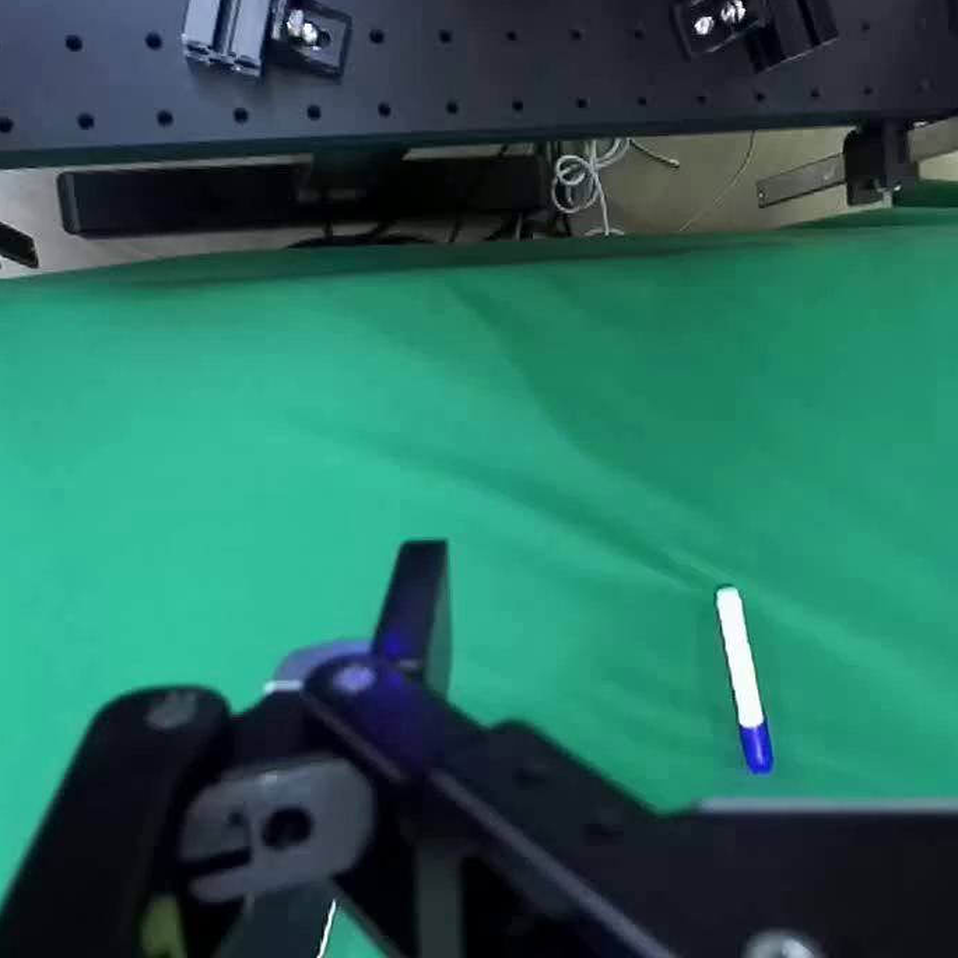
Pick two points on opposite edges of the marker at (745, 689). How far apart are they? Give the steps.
Physical size ≈ 13.5 cm
Edge pixels: (726, 586), (761, 773)
Size in pixels = √((761 - 726)² + (773 - 586)²) = 190 px
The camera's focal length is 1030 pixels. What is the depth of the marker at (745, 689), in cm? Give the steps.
Distance from the camera = focal length · physical size / size in pixels = 1030 · 13.5 / 190 = 73.2 cm
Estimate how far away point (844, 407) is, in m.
0.694
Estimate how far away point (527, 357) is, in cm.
62.9
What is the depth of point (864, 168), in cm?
61.8
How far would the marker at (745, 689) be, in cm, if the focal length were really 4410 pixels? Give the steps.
Distance from the camera = focal length · physical size / size in pixels = 4410 · 13.5 / 190 = 313.3 cm
